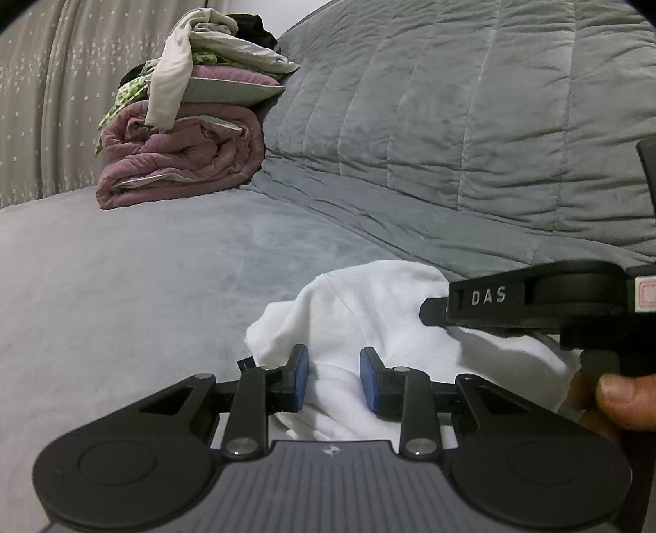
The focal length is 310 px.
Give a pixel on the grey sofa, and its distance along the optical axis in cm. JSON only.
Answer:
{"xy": [123, 287], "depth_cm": 28.8}

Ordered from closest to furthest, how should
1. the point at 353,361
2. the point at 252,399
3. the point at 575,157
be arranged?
1. the point at 252,399
2. the point at 353,361
3. the point at 575,157

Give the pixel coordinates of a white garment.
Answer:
(369, 312)

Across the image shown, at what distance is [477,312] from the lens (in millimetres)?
119

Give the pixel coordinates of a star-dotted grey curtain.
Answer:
(41, 103)

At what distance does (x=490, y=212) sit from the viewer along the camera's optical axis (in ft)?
1.18

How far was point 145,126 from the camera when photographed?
0.68 meters

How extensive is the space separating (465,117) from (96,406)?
0.52 metres

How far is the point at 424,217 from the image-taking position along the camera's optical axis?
41.8cm

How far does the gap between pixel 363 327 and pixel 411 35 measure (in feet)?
1.99

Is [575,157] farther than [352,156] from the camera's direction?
No

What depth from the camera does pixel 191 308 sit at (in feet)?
0.89

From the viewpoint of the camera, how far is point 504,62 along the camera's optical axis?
30.0 cm

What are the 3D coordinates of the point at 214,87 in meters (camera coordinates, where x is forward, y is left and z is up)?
(0.712, 0.345, 0.573)

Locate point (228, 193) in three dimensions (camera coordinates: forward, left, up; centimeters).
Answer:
(80.5, 29.3, 25.1)

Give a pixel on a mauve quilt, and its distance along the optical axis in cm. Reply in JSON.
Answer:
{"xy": [185, 164], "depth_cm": 77.5}

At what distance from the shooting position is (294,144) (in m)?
0.73

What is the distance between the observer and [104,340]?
0.672 ft

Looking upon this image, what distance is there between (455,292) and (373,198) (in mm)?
399

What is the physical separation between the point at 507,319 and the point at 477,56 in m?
0.47

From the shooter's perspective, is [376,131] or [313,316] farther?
[376,131]
